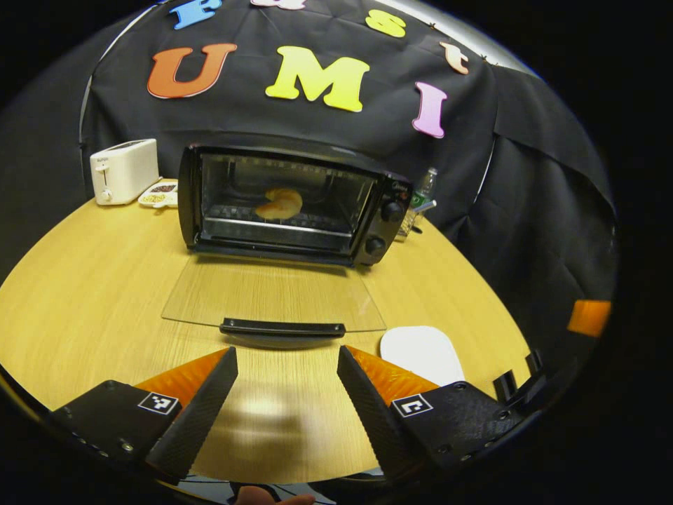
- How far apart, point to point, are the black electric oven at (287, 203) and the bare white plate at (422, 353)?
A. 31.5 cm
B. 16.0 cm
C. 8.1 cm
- A
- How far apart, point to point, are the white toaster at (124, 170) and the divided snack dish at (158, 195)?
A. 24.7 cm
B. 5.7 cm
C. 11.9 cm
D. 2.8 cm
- C
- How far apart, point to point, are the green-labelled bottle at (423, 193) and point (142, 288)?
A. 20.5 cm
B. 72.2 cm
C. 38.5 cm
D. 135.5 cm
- B
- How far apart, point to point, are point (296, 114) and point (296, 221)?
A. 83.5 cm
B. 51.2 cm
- B
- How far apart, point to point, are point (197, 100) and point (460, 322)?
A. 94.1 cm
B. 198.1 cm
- A
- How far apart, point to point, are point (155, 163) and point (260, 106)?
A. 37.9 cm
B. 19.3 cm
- A
